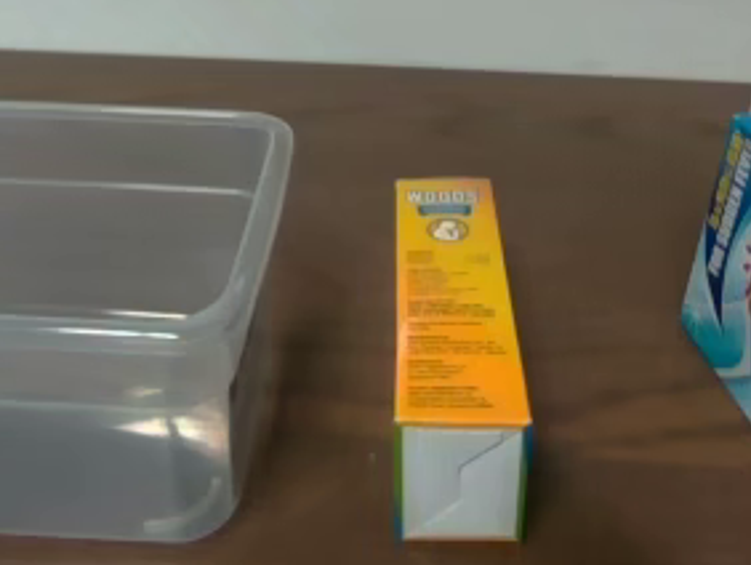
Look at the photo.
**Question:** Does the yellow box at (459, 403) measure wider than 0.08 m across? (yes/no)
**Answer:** No.

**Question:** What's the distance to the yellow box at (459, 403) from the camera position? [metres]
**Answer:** It's about 0.258 m away.

